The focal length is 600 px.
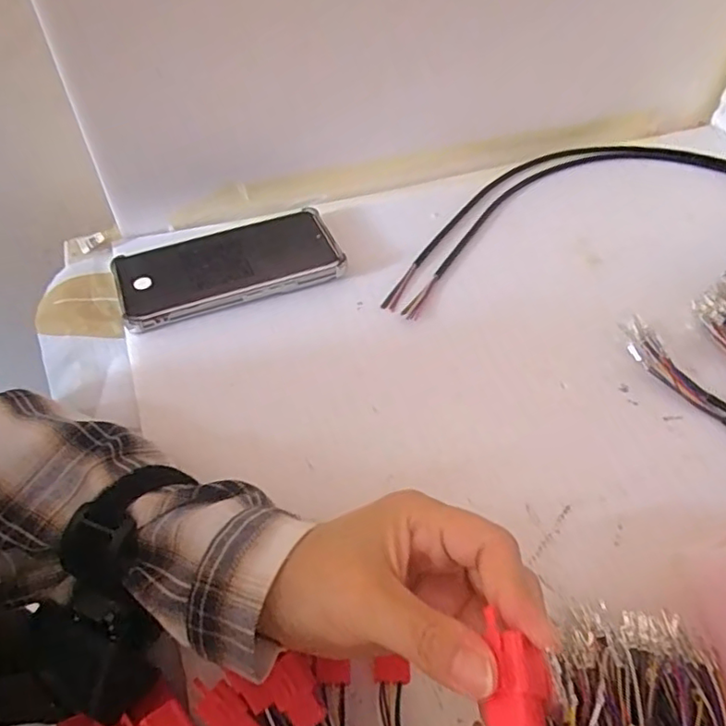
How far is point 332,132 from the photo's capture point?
465mm

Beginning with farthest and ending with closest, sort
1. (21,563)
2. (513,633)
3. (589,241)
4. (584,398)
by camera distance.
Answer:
(589,241) > (584,398) > (21,563) > (513,633)

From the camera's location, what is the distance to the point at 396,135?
496 millimetres

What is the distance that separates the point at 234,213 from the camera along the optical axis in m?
0.494

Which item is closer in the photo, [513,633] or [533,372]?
[513,633]

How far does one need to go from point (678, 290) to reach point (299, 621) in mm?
379

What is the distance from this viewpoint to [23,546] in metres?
0.267

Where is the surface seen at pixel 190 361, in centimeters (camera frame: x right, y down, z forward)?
(-11.7, -0.1, 39.8)

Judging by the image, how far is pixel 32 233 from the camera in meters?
0.604

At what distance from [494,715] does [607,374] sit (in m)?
0.266

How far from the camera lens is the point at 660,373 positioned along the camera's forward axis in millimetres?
404

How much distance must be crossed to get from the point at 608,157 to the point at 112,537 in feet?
1.690

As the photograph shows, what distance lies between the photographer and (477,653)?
0.197 metres

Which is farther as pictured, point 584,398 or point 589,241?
point 589,241

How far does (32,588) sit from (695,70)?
63.7 centimetres

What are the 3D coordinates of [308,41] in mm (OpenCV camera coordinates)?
(-34, -198, 370)

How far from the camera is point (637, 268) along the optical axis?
478 mm

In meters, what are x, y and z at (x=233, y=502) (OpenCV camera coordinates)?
(-0.060, 0.064, 0.272)

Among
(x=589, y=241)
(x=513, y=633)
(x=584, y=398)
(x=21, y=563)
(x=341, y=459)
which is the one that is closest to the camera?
(x=513, y=633)

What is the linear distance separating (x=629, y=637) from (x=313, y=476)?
17.7 cm

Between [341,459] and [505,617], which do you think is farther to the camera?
[341,459]

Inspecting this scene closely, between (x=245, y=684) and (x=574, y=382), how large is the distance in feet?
0.886

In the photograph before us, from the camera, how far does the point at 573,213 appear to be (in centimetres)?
50.9
